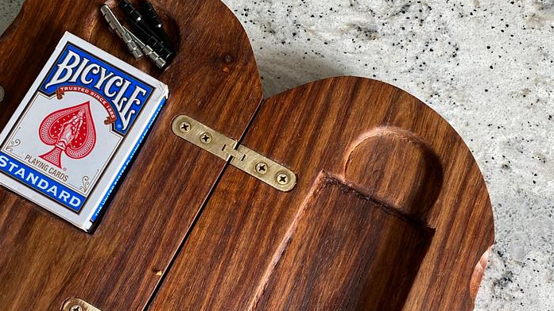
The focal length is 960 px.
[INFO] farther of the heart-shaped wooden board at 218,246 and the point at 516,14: The point at 516,14.
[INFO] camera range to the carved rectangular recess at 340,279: 20.8 in.
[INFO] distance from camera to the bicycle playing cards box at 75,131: 20.4 in.
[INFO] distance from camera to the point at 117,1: 21.4 in.
